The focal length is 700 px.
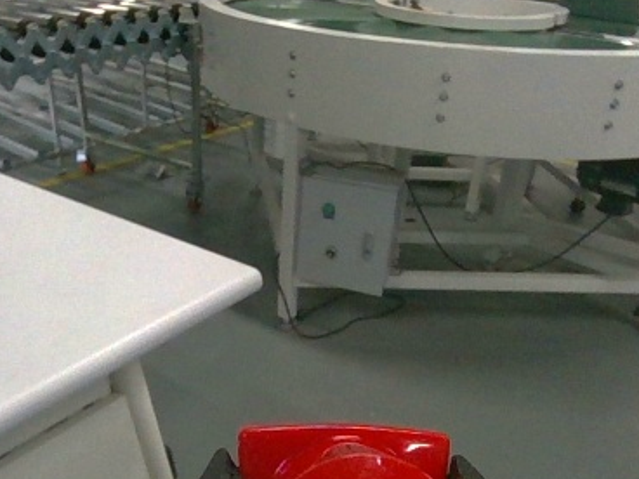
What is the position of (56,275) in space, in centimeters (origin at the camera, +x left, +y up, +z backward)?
(27.1, -3.7, -70.1)

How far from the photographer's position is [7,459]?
0.662m

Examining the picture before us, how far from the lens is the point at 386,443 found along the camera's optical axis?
0.095 meters

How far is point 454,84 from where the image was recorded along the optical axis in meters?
1.623

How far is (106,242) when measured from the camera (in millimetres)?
778

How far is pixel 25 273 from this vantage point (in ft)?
2.304

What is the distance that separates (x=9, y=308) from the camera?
641 mm

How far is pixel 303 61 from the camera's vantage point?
68.57 inches

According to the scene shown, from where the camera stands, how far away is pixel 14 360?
56.5 centimetres

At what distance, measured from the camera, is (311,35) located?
171.3cm
